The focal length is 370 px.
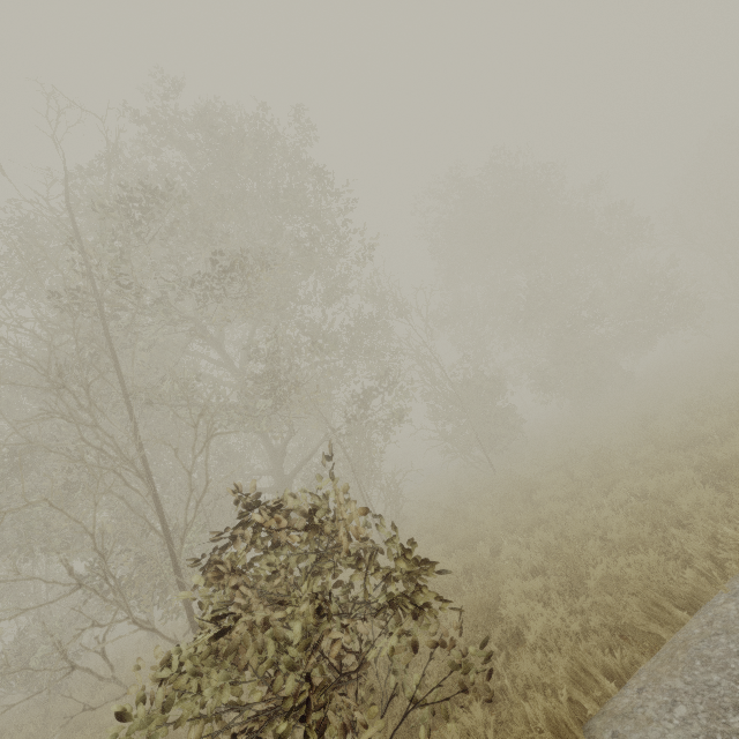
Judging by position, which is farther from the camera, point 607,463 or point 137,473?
point 607,463

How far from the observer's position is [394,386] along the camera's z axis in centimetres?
1482

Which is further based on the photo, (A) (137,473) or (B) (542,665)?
(A) (137,473)

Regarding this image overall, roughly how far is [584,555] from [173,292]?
16.5m

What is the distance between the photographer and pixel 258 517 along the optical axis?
3.20m

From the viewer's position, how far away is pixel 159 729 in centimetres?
303

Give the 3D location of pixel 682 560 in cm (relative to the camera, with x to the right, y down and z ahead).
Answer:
(417, 254, 491)

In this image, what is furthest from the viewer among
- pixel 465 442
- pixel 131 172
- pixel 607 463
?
pixel 465 442

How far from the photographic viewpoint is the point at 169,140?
41.2 feet

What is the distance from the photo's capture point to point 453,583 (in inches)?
281

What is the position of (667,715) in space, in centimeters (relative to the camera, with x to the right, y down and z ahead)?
(224, 260, 277)

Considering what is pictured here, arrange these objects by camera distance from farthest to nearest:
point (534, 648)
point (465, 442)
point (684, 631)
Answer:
point (465, 442)
point (534, 648)
point (684, 631)

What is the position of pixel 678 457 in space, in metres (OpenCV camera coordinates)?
(6.86, 1.96, 8.21)

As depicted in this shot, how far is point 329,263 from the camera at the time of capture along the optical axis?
16.0m

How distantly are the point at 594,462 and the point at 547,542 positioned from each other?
4590 mm

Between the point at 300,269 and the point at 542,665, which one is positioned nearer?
the point at 542,665

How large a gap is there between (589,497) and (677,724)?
647 cm

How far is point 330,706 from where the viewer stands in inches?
117

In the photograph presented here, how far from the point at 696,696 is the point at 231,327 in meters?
20.5

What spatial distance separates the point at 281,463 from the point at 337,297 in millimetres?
6867

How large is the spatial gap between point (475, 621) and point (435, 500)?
36.4ft

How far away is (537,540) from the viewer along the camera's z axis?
7.14 m
